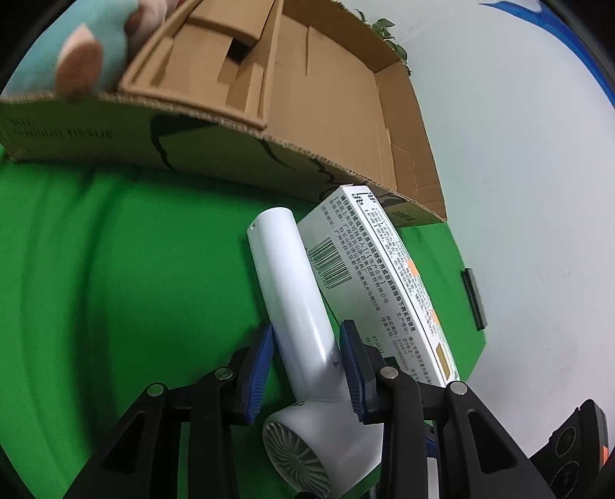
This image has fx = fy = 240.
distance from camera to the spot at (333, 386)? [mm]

102 mm

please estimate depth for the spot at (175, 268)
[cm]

10.3 cm

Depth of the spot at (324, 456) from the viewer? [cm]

6.6 cm

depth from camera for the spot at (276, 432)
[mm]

89 mm

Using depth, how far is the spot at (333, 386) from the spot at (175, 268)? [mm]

96 mm

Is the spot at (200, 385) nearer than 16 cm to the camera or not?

Yes

